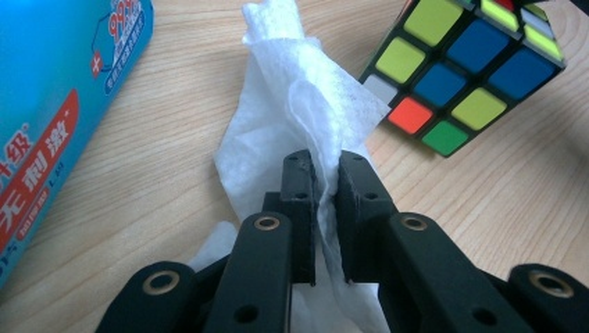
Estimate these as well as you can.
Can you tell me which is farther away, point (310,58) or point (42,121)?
point (310,58)
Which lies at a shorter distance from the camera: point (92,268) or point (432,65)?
point (92,268)
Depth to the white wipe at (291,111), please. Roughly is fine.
0.09 meters
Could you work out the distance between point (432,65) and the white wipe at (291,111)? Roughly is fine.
0.07 meters
